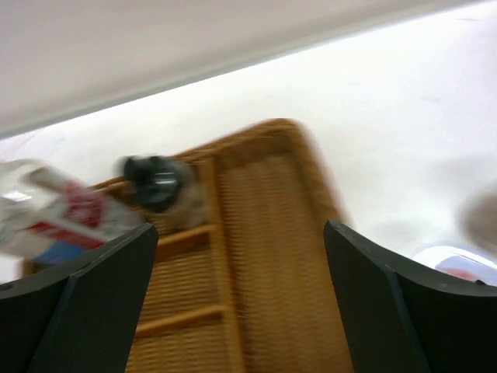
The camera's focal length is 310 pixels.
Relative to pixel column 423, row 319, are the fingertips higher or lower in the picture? Higher.
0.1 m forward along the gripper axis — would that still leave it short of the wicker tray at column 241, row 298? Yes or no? No.
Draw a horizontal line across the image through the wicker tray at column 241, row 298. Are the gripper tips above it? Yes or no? Yes.
